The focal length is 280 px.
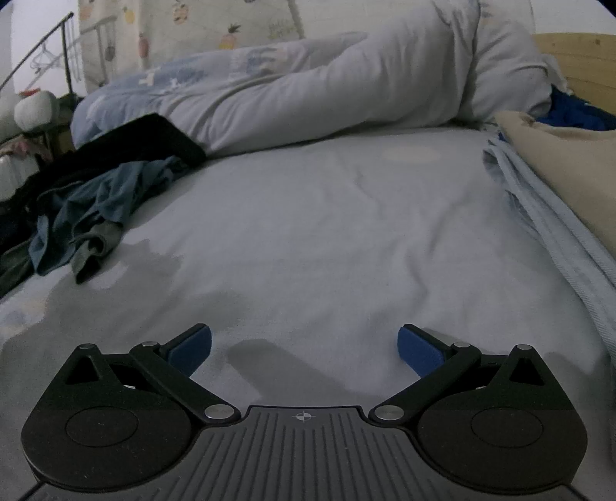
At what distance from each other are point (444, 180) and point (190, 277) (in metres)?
0.27

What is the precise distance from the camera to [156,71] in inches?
25.44

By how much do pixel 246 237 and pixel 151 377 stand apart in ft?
0.58

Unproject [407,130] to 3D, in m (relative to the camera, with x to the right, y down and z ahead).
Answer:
(0.203, -0.258, 0.525)

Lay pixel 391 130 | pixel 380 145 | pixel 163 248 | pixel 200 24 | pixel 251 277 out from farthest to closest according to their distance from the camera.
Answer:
pixel 200 24 > pixel 391 130 > pixel 380 145 > pixel 163 248 > pixel 251 277

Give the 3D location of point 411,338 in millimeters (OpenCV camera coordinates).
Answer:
(43, 33, 111)

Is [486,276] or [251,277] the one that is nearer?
[486,276]

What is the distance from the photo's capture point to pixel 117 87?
2.033ft

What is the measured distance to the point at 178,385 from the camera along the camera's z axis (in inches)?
2.51

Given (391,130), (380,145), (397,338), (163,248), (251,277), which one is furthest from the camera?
(391,130)

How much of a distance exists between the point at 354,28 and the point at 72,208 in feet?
3.42

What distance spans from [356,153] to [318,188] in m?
0.14

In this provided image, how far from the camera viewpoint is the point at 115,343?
145 millimetres

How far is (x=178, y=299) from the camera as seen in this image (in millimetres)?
177

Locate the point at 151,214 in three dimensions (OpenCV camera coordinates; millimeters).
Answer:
(-192, -54, 319)

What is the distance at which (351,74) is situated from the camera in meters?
0.45

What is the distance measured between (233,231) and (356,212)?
108 mm

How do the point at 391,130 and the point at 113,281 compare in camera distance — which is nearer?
the point at 113,281

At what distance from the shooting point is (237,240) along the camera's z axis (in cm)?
23.3

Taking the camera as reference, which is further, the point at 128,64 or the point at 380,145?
the point at 128,64

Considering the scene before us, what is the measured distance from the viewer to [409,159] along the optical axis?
0.36m

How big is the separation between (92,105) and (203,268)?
78.4cm

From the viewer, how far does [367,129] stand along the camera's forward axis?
1.712ft
